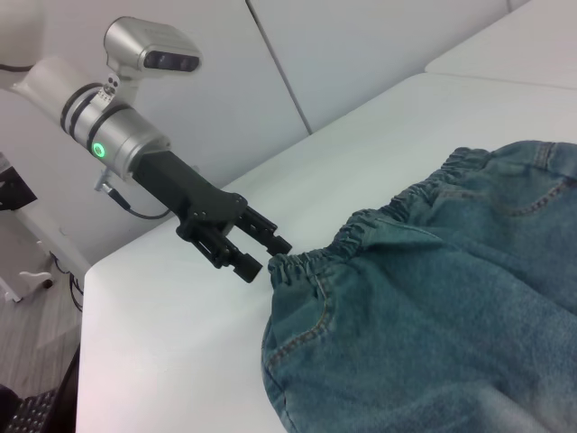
> Which is the more faraway one, the waistband located at (379, 225) or point (149, 329)?
point (149, 329)
> Who is nearer to the camera, point (13, 299) or point (500, 206)?
point (500, 206)
> depth from camera for point (340, 402)
Measure in millimeters. A rough figure will do. Digits only.
348
